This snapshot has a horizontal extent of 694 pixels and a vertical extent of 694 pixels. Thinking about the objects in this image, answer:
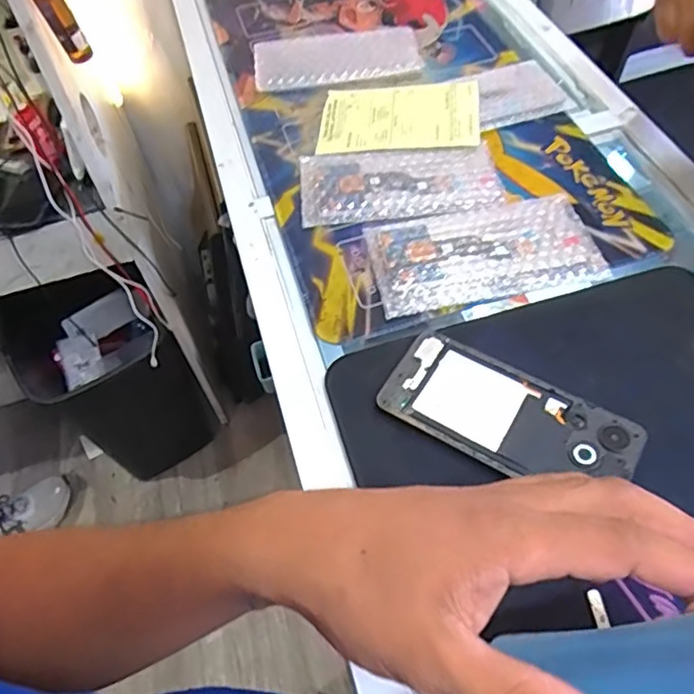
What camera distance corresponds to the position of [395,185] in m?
0.51

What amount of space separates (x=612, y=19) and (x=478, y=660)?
120.9cm

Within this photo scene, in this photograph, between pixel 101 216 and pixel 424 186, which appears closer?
pixel 424 186

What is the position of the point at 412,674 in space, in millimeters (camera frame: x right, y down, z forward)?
(23, 112, 201)

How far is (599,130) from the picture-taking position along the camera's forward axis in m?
0.55

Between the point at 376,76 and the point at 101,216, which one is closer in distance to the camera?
the point at 376,76

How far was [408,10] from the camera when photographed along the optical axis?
684 mm

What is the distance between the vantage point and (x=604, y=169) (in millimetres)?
514

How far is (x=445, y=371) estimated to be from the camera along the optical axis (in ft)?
1.92

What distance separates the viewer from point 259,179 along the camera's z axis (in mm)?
546

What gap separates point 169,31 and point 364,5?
2.214 feet

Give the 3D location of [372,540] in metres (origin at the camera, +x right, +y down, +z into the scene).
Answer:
(0.010, 0.073, 0.220)

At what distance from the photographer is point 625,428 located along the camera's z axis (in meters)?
0.37

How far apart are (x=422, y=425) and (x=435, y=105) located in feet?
1.09

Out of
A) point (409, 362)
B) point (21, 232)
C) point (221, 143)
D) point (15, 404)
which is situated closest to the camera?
point (409, 362)

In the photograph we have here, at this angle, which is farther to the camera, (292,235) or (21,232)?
(21,232)

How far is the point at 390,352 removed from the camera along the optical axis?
1.395ft

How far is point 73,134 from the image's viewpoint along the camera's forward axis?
2.899 feet

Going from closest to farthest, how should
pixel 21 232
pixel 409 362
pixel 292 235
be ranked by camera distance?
pixel 409 362
pixel 292 235
pixel 21 232

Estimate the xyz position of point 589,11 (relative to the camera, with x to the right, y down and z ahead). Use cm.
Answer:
(43.0, -59.5, 103.7)

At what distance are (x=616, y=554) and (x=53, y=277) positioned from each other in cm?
102.7

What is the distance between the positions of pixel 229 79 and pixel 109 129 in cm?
53.7

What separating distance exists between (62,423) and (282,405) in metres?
1.35
